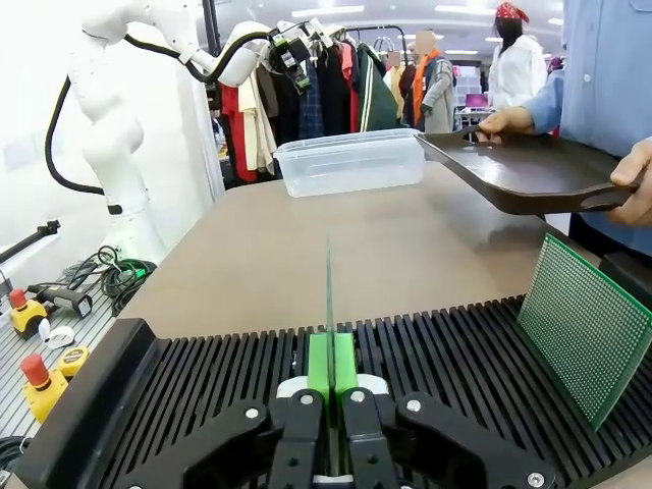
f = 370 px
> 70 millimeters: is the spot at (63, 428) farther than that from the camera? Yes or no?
yes
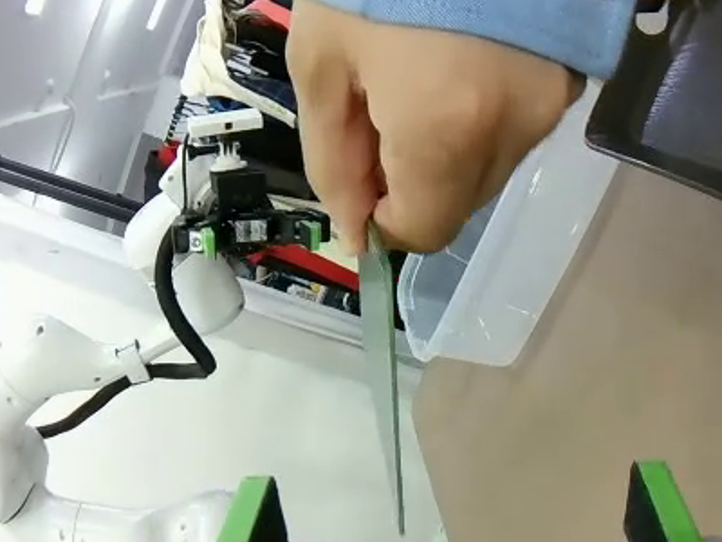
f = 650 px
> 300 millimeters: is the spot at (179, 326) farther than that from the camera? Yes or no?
yes
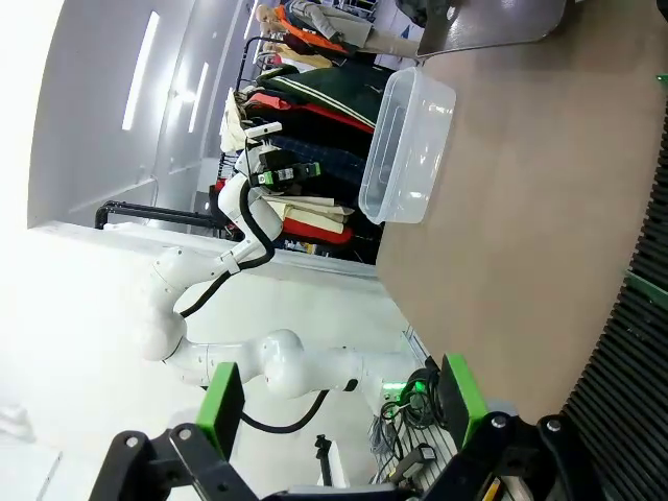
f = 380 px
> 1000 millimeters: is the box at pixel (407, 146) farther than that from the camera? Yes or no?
no
